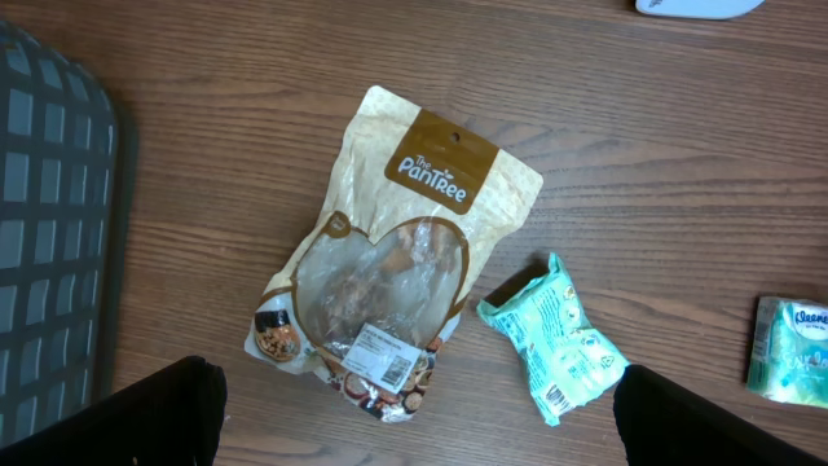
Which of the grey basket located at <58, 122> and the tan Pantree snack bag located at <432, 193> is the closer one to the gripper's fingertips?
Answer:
tan Pantree snack bag
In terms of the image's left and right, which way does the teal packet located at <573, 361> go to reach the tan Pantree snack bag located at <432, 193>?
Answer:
left
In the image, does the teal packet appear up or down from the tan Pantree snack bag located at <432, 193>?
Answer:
down
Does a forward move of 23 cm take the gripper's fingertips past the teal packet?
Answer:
Yep
